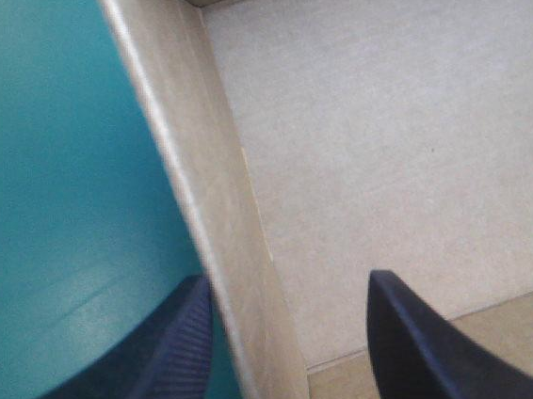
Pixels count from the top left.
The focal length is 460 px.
Is the gripper more to the left than the box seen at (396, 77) is?
1) No 2) Yes

2)

how much further does the gripper need to advance to be level with the box
1) 3.4 cm 2) 6.0 cm 3) 10.6 cm 4) 18.8 cm

3)

To have my jaws aim straight at the box, which way in my camera view: up or down?
1) up 2) down

1)

